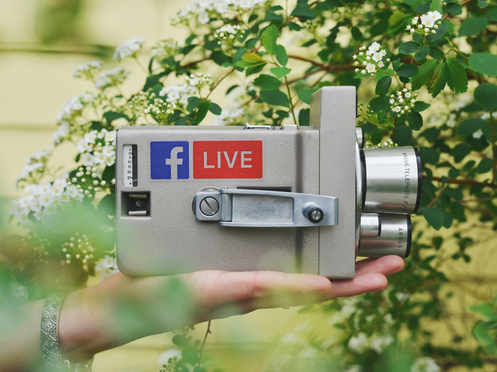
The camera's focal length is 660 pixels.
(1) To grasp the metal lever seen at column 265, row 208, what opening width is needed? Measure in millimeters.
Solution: About 19 mm.
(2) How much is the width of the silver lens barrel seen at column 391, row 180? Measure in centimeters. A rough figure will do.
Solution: About 4 cm.
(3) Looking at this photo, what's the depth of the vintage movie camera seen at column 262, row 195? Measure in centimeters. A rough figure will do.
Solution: About 36 cm.
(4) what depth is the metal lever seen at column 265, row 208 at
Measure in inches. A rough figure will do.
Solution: About 14 in.
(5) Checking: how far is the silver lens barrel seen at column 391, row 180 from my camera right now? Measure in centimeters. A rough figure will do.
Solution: About 37 cm.
